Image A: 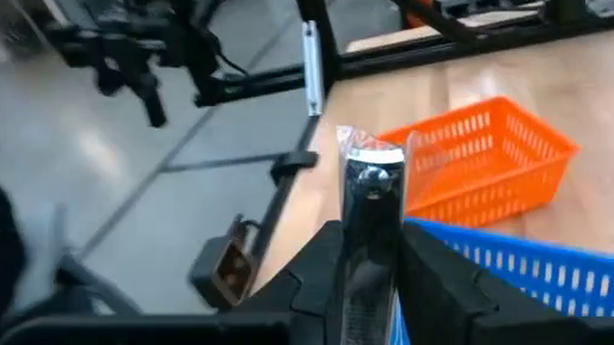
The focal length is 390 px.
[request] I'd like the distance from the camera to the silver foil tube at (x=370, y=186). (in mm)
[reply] 93
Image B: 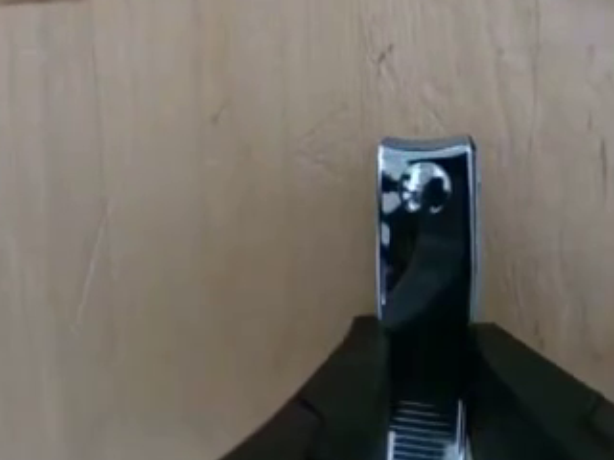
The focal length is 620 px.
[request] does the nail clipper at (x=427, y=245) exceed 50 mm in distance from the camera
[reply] yes
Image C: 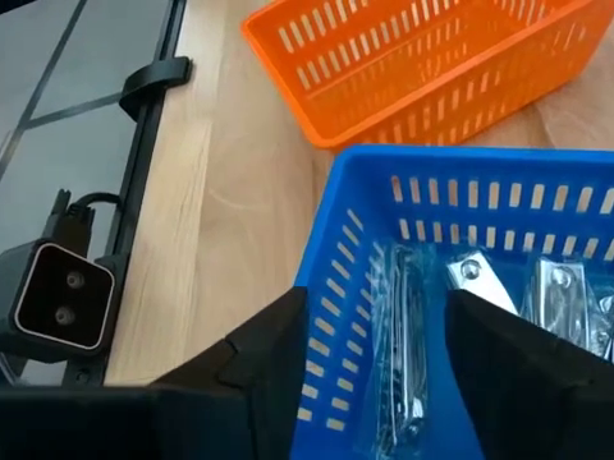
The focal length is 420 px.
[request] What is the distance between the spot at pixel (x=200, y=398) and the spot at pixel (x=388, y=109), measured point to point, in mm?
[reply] 138
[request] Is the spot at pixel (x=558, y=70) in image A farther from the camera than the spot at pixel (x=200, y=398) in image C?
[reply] yes
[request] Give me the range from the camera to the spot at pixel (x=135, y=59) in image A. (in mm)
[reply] 557
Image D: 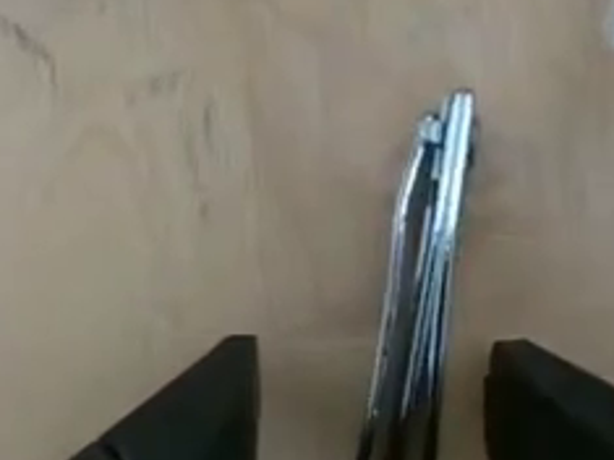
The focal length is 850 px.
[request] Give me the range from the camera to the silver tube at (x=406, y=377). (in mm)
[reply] 109
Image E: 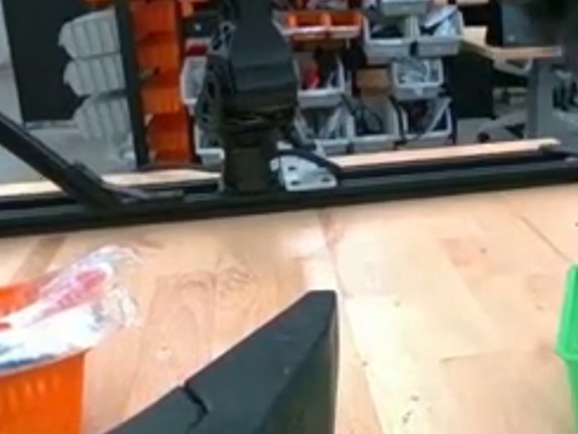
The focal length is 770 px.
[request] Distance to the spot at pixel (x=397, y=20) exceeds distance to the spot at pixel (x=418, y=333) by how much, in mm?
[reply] 1907
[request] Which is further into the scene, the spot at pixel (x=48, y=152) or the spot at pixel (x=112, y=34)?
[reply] spot at pixel (x=112, y=34)
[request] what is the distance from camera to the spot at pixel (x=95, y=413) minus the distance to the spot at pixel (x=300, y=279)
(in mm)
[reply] -150
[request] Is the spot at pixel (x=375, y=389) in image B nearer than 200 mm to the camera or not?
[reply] yes
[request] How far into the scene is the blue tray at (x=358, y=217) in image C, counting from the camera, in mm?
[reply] 157
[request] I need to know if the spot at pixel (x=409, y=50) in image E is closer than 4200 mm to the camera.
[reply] yes
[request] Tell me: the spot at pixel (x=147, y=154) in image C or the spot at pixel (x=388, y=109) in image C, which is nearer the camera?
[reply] spot at pixel (x=388, y=109) in image C
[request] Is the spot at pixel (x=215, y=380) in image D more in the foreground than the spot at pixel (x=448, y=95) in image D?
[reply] yes
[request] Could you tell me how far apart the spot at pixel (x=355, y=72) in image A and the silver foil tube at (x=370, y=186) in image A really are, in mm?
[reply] 584
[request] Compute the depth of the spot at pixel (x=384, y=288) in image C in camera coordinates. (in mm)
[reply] 169
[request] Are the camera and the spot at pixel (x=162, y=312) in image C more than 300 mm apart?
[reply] no
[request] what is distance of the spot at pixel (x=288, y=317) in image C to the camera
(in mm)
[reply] 86
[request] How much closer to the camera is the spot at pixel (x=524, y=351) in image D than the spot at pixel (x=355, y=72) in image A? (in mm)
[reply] 547
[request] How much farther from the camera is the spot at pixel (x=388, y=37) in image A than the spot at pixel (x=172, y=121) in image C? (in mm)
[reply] 435
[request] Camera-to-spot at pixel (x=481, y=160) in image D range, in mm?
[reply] 112
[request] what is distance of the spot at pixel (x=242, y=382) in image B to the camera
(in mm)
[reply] 111
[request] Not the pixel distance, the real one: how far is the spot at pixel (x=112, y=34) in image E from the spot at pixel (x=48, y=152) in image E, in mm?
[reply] 2167
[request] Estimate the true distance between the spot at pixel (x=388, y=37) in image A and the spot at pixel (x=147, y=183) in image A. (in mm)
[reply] 2001
